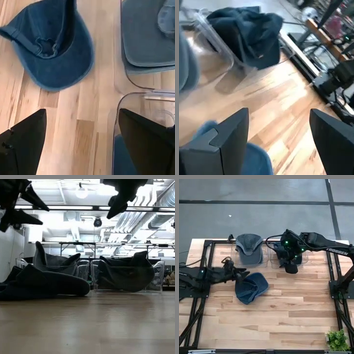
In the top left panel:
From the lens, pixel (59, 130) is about 33 cm away.
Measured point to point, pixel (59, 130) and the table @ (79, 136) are 5 cm apart.
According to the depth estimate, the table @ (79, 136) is 33 cm from the camera.
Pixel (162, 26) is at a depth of 32 cm.
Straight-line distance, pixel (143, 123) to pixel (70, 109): 27 cm.
